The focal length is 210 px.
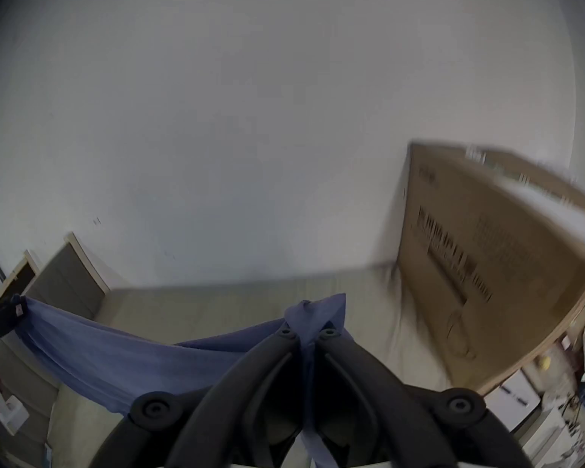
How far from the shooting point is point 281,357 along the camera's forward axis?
0.08 metres

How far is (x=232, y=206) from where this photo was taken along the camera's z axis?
2.365 feet

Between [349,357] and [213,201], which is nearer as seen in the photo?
[349,357]

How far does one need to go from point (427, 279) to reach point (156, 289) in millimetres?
1107

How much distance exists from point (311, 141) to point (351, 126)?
0.439ft

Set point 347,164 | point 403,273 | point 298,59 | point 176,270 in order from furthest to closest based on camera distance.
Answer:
point 176,270 → point 403,273 → point 347,164 → point 298,59

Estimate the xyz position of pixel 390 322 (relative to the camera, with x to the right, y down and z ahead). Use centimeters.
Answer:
(30.6, 28.2, 59.8)

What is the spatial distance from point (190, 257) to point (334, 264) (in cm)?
59.8

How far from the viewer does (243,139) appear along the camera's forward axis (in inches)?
23.58

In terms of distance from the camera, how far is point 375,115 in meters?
0.56

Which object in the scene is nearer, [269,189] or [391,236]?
[269,189]

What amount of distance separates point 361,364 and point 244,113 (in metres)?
0.65

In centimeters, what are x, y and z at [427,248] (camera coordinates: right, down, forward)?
(42.6, 4.7, 59.1)

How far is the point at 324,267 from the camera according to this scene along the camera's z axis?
85.8 cm

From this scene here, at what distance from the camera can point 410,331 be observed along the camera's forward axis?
552mm

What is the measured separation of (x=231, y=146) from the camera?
23.97 inches

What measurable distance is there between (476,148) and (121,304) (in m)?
1.66

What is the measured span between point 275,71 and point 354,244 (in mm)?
665

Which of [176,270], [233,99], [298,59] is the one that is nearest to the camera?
[298,59]

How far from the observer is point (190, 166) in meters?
0.64

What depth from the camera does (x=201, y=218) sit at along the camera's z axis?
74.1cm

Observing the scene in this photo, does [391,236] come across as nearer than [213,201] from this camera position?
No

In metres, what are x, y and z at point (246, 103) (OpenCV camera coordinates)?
(-0.139, -0.374, 0.538)
